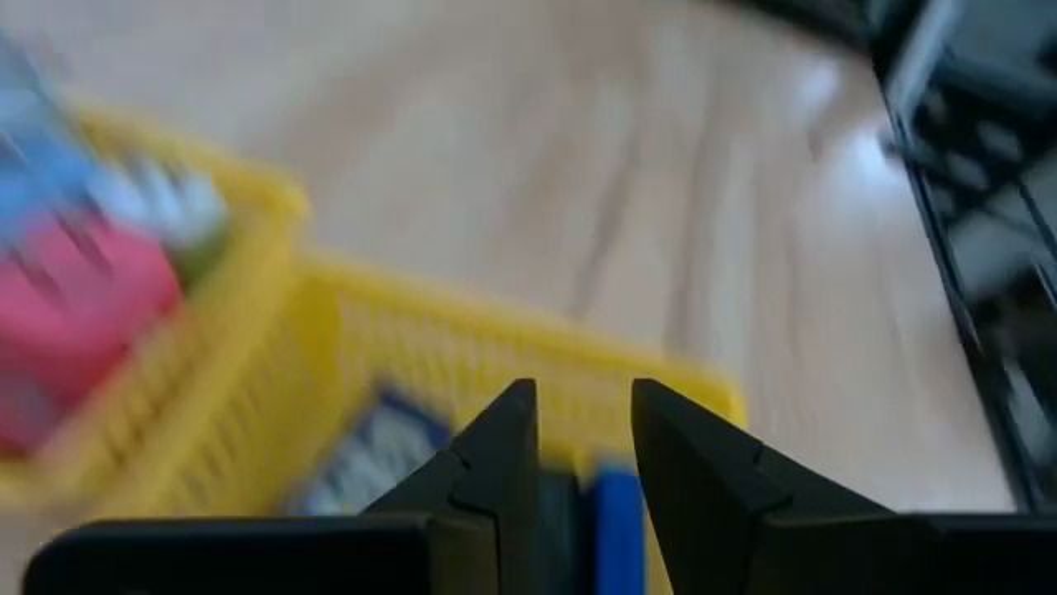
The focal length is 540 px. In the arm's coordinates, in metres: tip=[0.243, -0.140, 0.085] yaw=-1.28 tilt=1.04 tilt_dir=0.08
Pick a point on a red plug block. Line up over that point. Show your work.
Red plug block: pixel (90, 286)
Spot straight below the gripper: (468, 527)
Error right in the picture ≈ -0.112 m
Error up in the picture ≈ 0.033 m
Picture right, in the arm's axes = (cos(yaw), sin(yaw)) = (cos(-1.28), sin(-1.28)) = (0.287, -0.958)
Picture up, in the arm's axes = (-sin(yaw), cos(yaw)) = (0.958, 0.287)
Move = error right · picture right + error up · picture up = -0.112 · (0.287, -0.958) + 0.033 · (0.958, 0.287) = (-0.001, 0.117) m
Goal = tip + move = (0.243, -0.140) + (-0.001, 0.117) = (0.242, -0.023) m
Distance to move = √((-0.001)² + 0.117²) = 0.117 m
Lined up to begin with (within 0.02 m)? 0.117 ≥ 0.02, so no
